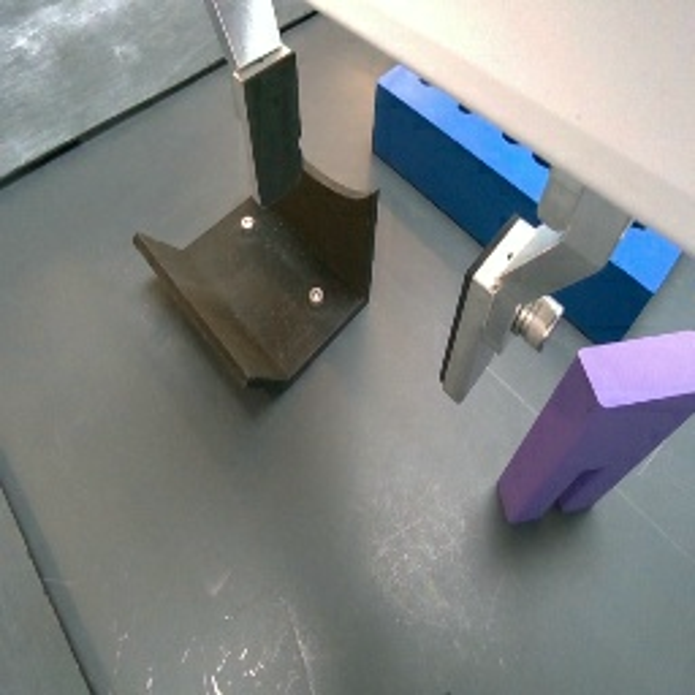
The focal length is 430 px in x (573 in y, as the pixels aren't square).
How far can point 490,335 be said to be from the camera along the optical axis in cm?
12.1

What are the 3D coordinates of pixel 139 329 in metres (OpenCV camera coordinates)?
(-0.136, -0.009, 0.288)

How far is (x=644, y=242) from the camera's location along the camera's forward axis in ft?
0.864

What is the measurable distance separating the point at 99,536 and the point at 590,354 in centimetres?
24.7

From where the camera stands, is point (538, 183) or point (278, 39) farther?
point (538, 183)

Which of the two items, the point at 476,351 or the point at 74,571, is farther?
the point at 74,571

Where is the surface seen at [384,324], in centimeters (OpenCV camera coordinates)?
(3.1, -1.2, 29.4)

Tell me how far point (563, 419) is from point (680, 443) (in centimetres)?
14.4

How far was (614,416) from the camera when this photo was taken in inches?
6.28

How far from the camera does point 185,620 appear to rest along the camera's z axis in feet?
0.689

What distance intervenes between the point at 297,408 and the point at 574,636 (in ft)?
0.569

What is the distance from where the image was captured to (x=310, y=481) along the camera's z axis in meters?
0.243

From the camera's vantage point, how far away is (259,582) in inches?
8.61

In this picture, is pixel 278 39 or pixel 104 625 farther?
pixel 104 625

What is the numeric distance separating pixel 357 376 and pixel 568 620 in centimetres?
15.2

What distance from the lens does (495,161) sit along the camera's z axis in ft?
0.968

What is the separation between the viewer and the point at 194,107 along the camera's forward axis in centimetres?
40.4

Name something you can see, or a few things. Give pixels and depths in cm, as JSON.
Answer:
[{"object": "dark fixture", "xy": [259, 286], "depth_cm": 29.7}]
